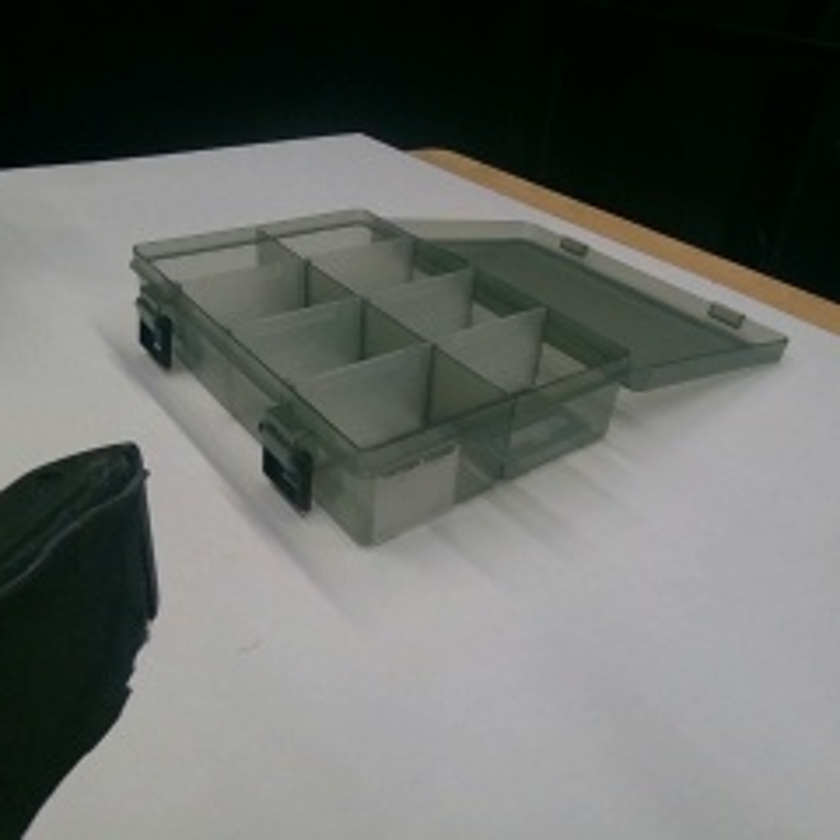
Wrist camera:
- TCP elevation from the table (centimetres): 12
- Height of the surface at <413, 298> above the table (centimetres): 4
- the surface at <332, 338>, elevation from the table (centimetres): 3
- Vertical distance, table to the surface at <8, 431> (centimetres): 0
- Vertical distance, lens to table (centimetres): 18
